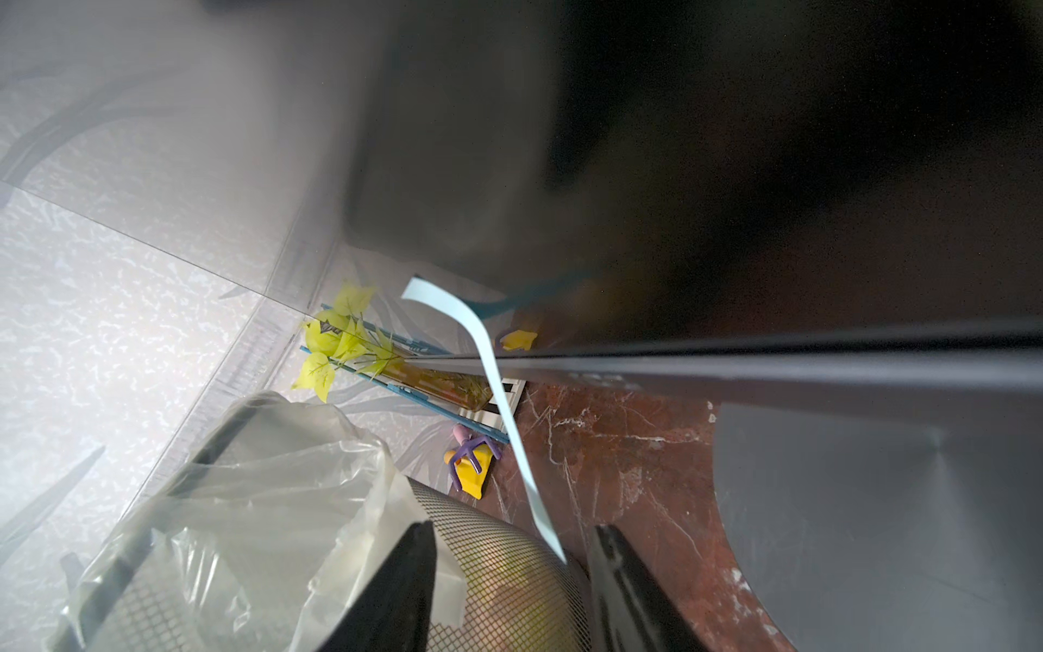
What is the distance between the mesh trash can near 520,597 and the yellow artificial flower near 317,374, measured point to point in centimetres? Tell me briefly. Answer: Around 39 cm, point to point.
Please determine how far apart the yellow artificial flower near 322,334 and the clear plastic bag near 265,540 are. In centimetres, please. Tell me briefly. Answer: About 40 cm, straight-line.
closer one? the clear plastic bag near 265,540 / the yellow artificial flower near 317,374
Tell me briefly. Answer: The clear plastic bag, by the look of it.
